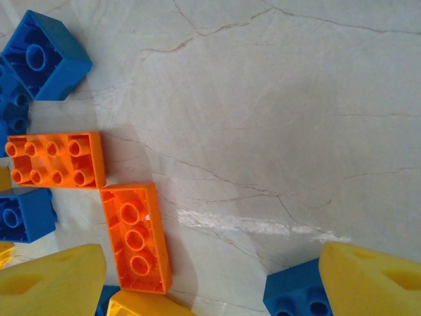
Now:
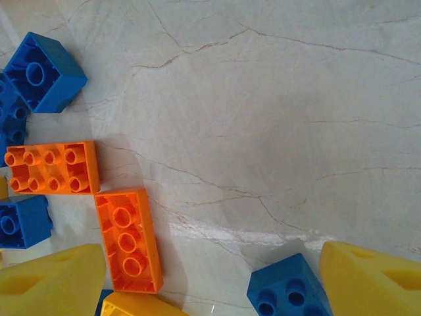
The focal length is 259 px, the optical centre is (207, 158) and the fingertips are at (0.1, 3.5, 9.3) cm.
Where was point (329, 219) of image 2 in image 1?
[356, 222]
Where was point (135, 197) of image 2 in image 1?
[143, 193]
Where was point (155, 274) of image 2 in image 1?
[164, 273]
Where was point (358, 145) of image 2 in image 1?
[395, 142]
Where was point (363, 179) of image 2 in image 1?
[397, 180]
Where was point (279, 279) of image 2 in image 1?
[300, 286]
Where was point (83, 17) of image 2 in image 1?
out of view
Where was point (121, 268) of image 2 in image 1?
[128, 266]
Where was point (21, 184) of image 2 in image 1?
[23, 176]
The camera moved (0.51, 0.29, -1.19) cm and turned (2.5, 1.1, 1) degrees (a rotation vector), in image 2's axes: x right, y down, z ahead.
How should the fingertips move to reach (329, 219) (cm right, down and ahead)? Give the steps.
In image 1: (356, 222)
Lens distortion: small
Without the rotation = (356, 222) rotated by (-2.5, -1.1, -1) degrees = (352, 231)
Shift in x = 352 − 329 = 23 px
Pixels from centre = 352 − 207 = 145 px
Depth = (focal length × move right − pixels from centre × move ahead) / shift = (259 × 0.51 − 145 × (-1.19)) / 23 = (132.09 − (-172.55)) / 23 = 304.64 / 23 = 13.2 cm
Right of the camera = (x − centre x) × depth / focal length = (329 − 207) × 13.2 / 259 = 6.2 cm
Down from the camera = (y − centre y) × depth / focal length = (219 − 158) × 13.2 / 259 = 3.1 cm
Offset = (right, down, depth) − fingertips = (6.2, 3.1, 13.2) − (0.1, 3.5, 9.3) = (6.1, -0.4, 3.9) cm
Would the fingertips close on that exact spot? no
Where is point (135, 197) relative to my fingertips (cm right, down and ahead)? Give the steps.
In image 1: (143, 193)
Lens distortion: small
Without the rotation = (143, 193) rotated by (-2.5, -1.1, -1) degrees = (138, 206)
Shift in y = 206 − 197 = 9 px, too small to triangulate
Depth by eye ≈ 15.4 cm
Right of the camera = (x − centre x) × depth / focal length = (135 − 207) × 15.4 / 259 = -4.3 cm
Down from the camera = (y − centre y) × depth / focal length = (197 − 158) × 15.4 / 259 = 2.3 cm
Offset = (right, down, depth) − fingertips = (-4.3, 2.3, 15.4) − (0.1, 3.5, 9.3) = (-4.4, -1.2, 6.1) cm
Would the fingertips close on that exact spot? no
